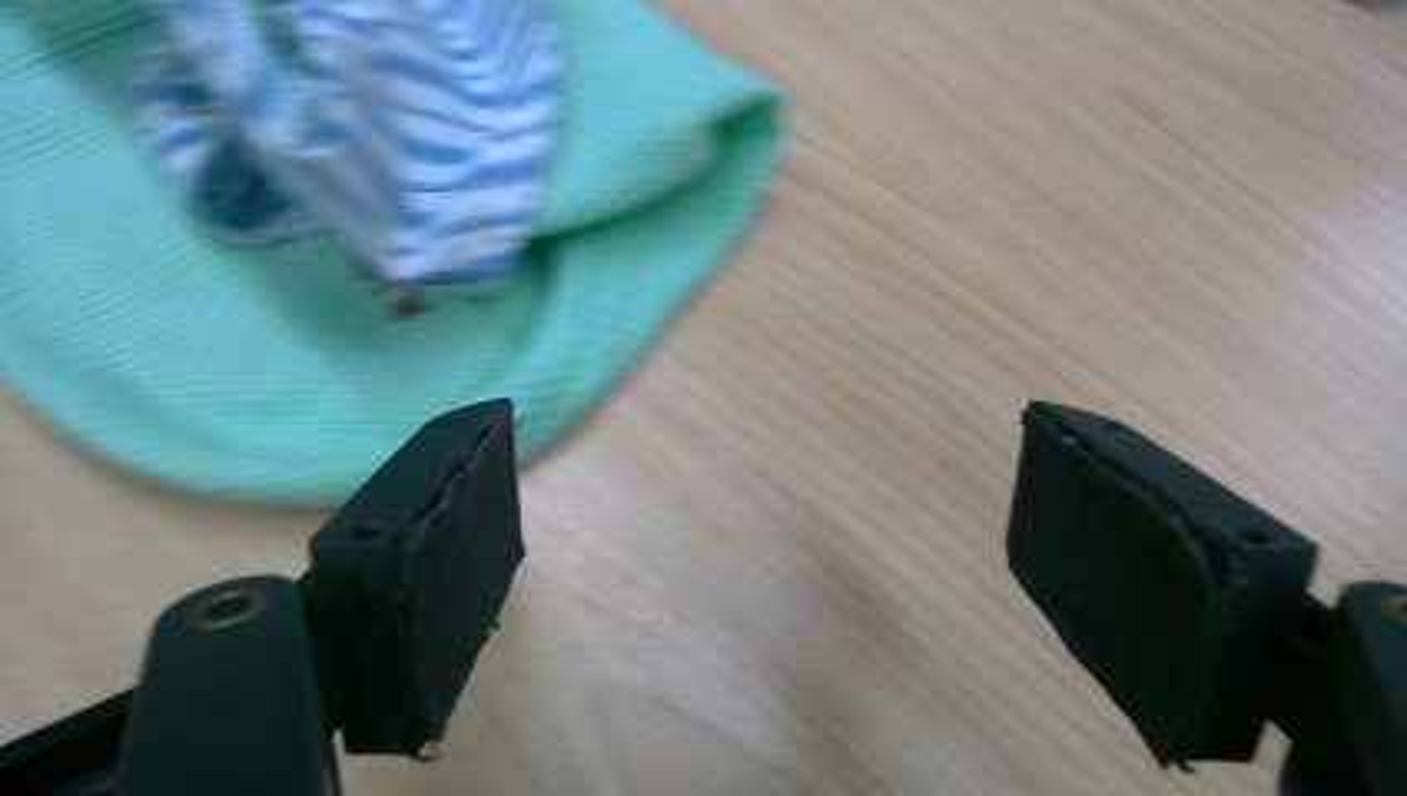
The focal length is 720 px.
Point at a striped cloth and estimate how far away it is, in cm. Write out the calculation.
Location: (449, 114)
Endpoints: (160, 157), (549, 157)
Span in pixels = 549 - 160 = 389 px
Real span: about 7.5 cm
Depth = focal length * real span / span in pixels = 720 * 7.5 / 389 = 13.9 cm
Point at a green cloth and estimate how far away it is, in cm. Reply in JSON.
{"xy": [200, 363], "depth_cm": 12.5}
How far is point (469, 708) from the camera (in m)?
0.11
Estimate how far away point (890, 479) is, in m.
0.14
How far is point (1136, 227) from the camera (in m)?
0.18
